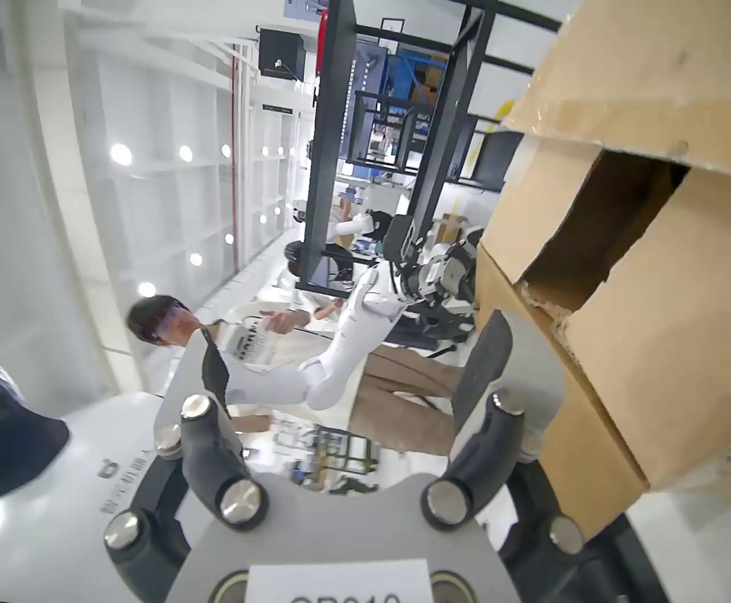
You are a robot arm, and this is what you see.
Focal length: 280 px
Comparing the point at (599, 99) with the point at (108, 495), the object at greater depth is the point at (108, 495).
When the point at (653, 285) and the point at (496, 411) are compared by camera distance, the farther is the point at (653, 285).
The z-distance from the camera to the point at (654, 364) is 13.1 cm.
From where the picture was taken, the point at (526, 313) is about 24.0 cm away.
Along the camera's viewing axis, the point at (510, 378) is 7.4 cm out.
